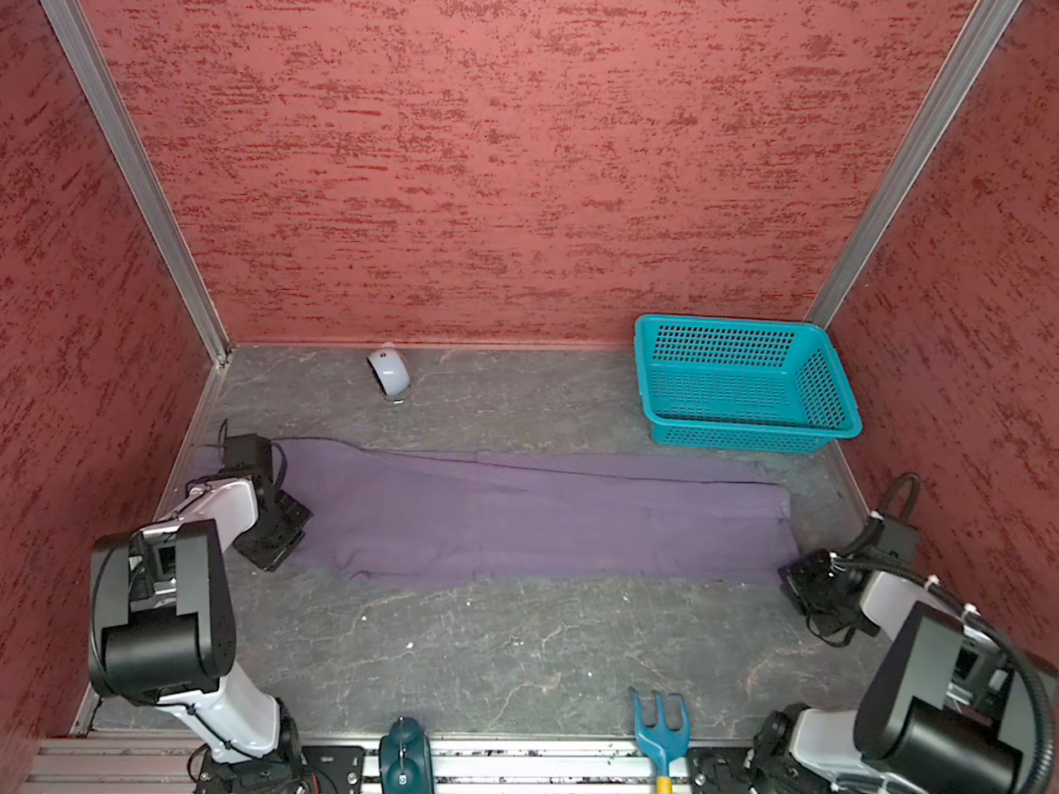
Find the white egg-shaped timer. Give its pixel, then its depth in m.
(387, 365), 1.089 m
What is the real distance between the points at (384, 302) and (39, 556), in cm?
67.8
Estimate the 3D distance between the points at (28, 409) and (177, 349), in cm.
39.1
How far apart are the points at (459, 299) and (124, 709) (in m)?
0.831
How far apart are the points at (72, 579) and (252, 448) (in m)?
0.324
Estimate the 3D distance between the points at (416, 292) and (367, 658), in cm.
65.2
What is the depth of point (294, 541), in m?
0.881
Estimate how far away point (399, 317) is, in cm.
121.7
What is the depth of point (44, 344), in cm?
77.7
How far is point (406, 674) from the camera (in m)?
0.843
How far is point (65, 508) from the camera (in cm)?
82.0
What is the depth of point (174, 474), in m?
1.102
